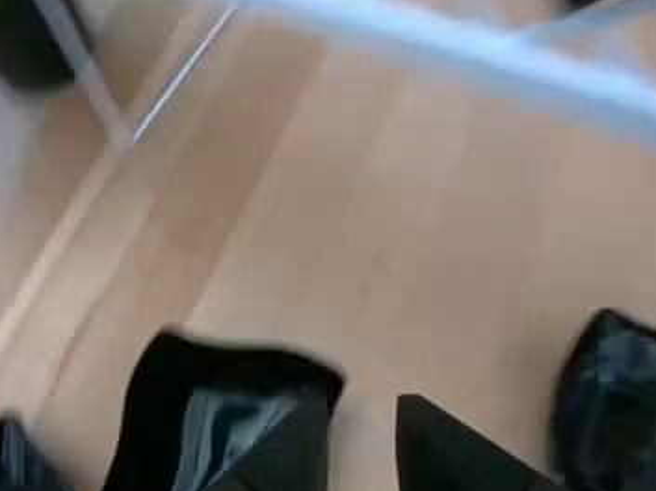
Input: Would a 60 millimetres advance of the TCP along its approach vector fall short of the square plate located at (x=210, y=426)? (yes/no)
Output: yes
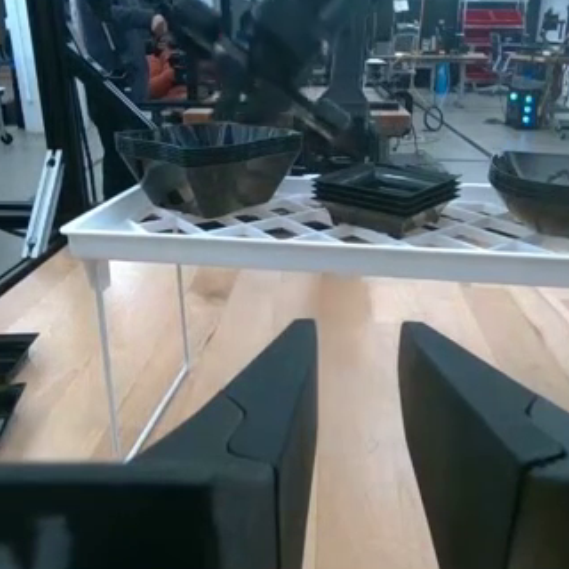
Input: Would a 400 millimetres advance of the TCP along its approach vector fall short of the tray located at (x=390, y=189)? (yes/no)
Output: no
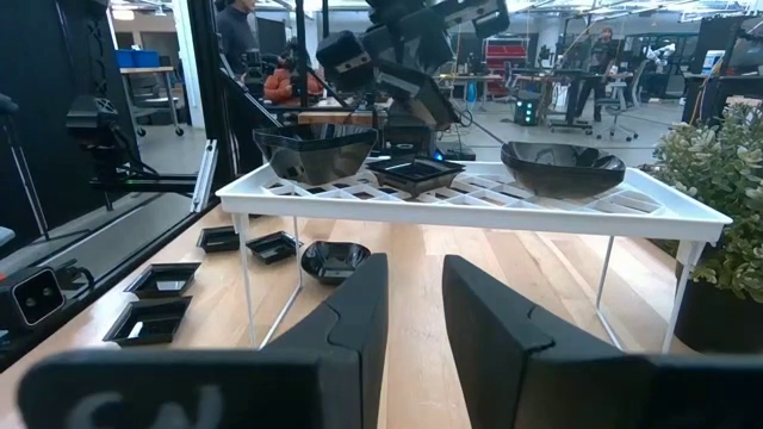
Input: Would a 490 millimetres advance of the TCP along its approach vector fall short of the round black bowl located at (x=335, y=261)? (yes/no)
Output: no
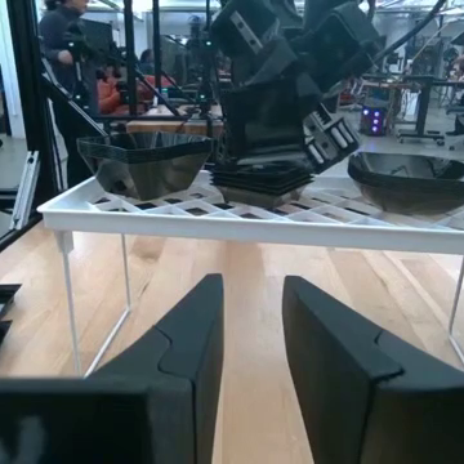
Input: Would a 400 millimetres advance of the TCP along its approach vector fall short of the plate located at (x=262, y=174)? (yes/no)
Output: no
